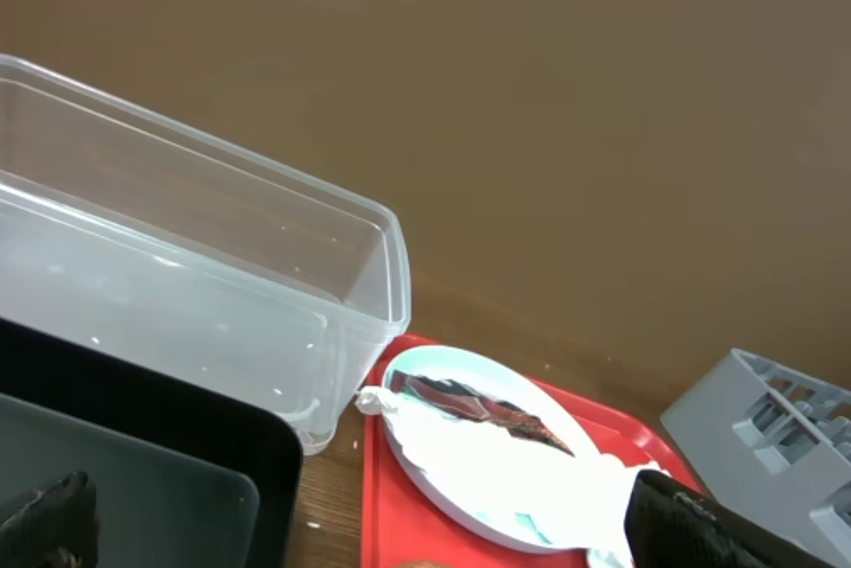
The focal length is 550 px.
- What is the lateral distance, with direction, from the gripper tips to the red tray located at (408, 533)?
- From here, 24 millimetres right.
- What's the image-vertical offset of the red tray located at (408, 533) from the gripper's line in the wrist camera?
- Jog 182 millimetres down.
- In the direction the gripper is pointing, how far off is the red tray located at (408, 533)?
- Close to 152 millimetres.
